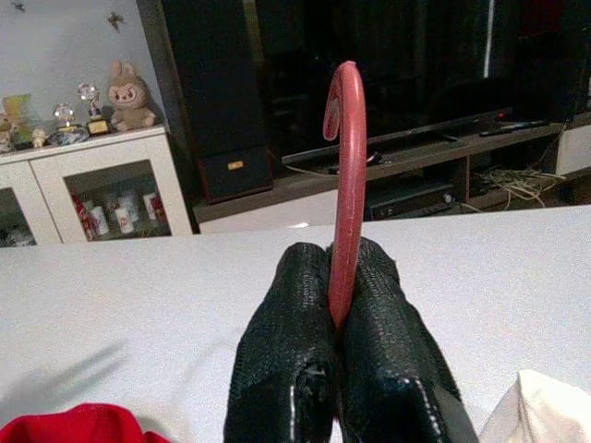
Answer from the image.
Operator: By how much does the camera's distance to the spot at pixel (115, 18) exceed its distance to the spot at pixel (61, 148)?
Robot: by 25.7 cm
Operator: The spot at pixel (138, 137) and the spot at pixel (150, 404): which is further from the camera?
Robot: The spot at pixel (138, 137) is the more distant one.
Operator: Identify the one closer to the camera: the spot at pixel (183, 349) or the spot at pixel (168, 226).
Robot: The spot at pixel (183, 349) is the nearer one.
